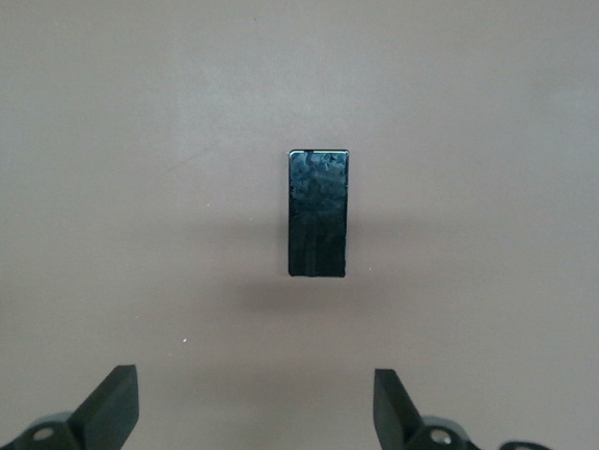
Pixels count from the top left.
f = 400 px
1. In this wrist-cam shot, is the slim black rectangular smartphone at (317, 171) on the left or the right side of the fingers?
right
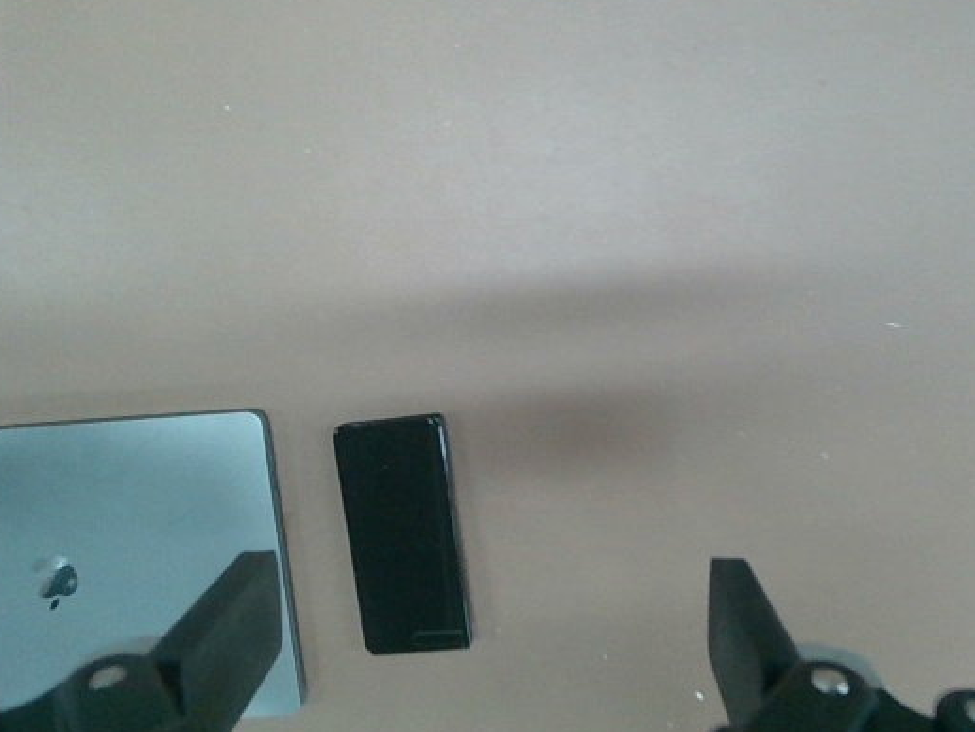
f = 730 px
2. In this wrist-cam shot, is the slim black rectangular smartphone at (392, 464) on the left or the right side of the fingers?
left
